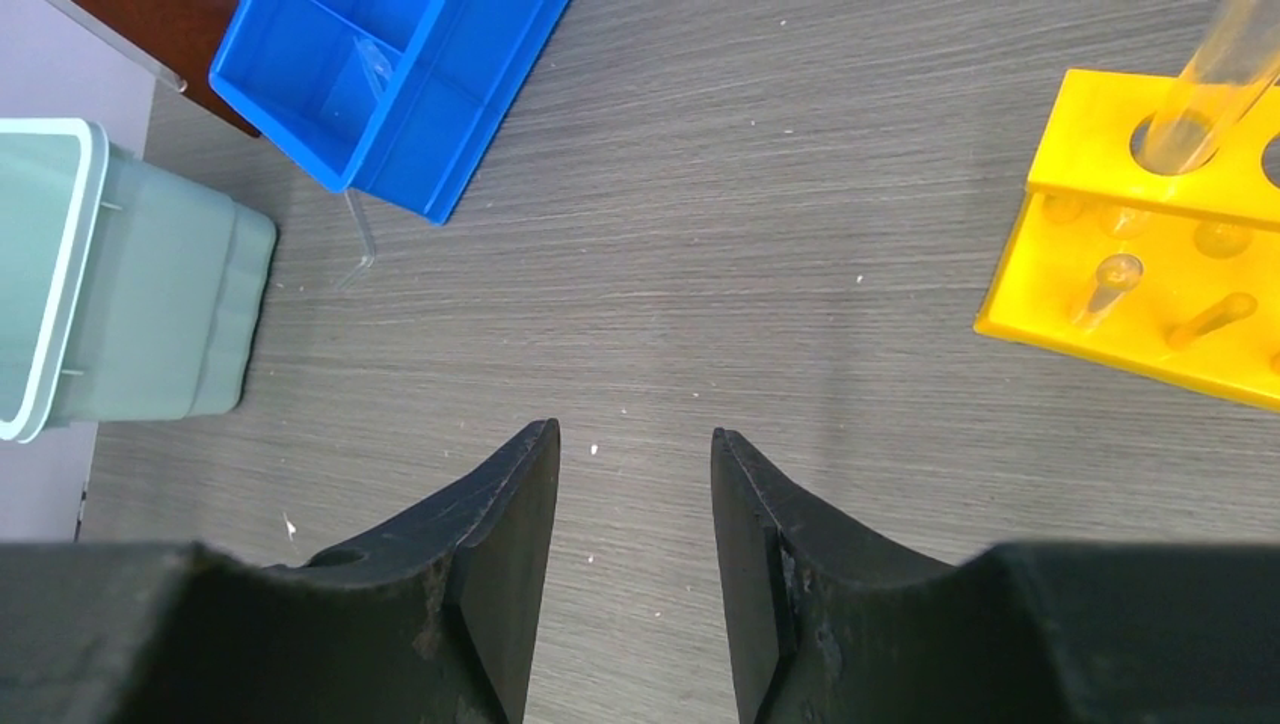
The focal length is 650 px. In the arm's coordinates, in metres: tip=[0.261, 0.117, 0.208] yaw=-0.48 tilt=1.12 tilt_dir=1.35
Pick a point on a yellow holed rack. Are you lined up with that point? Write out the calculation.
Yellow holed rack: at (1170, 317)
Where the gripper would land, going straight down: (827, 461)
Offset right in the picture ≈ 0.138 m
Offset up in the picture ≈ 0.053 m
Picture right, in the arm's axes = (cos(yaw), sin(yaw)) = (cos(-0.48), sin(-0.48)) = (0.887, -0.462)
Picture up, in the arm's axes = (-sin(yaw), cos(yaw)) = (0.462, 0.887)
Move = offset right · picture right + offset up · picture up = 0.138 · (0.887, -0.462) + 0.053 · (0.462, 0.887) = (0.147, -0.017) m
New position = tip + move = (0.261, 0.117) + (0.147, -0.017) = (0.408, 0.100) m
Distance to move = √(0.147² + (-0.017)²) = 0.148 m
Lined up (within 0.02 m)? 0.148 ≥ 0.02, so no
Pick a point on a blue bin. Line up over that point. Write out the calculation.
Blue bin: at (402, 68)
Where the gripper would land, going straight down: (827, 461)
Offset right in the picture ≈ -0.206 m
Offset up in the picture ≈ 0.221 m
Picture right, in the arm's axes = (cos(yaw), sin(yaw)) = (cos(-0.48), sin(-0.48)) = (0.887, -0.462)
Picture up, in the arm's axes = (-sin(yaw), cos(yaw)) = (0.462, 0.887)
Move = offset right · picture right + offset up · picture up = -0.206 · (0.887, -0.462) + 0.221 · (0.462, 0.887) = (-0.081, 0.291) m
New position = tip + move = (0.261, 0.117) + (-0.081, 0.291) = (0.180, 0.408) m
Distance to move = √((-0.081)² + 0.291²) = 0.302 m
Lined up to begin with (within 0.02 m)? 0.302 ≥ 0.02, so no
